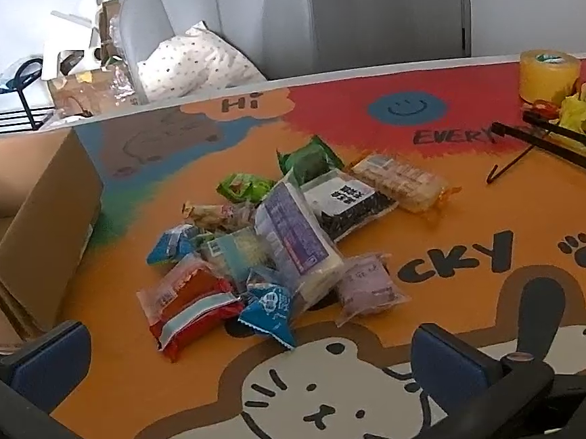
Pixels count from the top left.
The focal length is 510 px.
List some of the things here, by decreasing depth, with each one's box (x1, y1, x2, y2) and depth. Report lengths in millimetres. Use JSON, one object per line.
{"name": "yellow tape roll", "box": [520, 50, 581, 106], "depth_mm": 500}
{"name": "green snack bag", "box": [277, 135, 344, 185], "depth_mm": 479}
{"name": "green snack bag", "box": [217, 173, 276, 204], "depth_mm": 474}
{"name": "blue snack bag", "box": [146, 224, 200, 265], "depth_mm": 411}
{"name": "red snack bag", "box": [137, 255, 243, 361], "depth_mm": 378}
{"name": "white purple snack package", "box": [255, 176, 345, 316], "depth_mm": 353}
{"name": "blue snack bag", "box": [239, 283, 296, 350], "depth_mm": 337}

